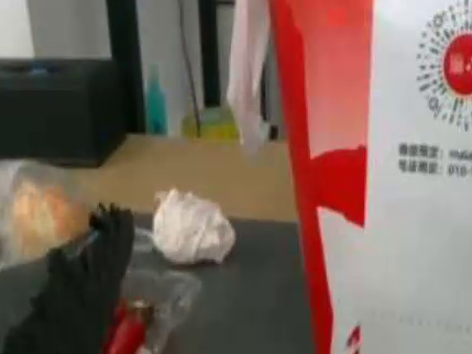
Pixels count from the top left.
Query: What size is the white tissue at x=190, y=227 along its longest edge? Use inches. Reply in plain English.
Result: That's around 3.1 inches.
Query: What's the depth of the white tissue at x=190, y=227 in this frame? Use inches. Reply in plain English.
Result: Depth: 21.4 inches.
